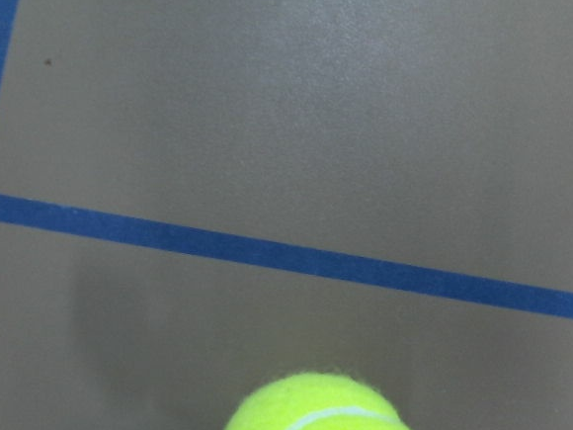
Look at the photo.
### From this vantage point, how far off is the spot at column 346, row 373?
approximately 17.2 cm

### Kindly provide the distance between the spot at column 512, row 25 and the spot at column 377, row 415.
approximately 15.7 cm

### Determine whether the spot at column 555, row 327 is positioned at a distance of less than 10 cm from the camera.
no

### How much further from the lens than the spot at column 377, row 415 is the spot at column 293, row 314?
approximately 4.2 cm

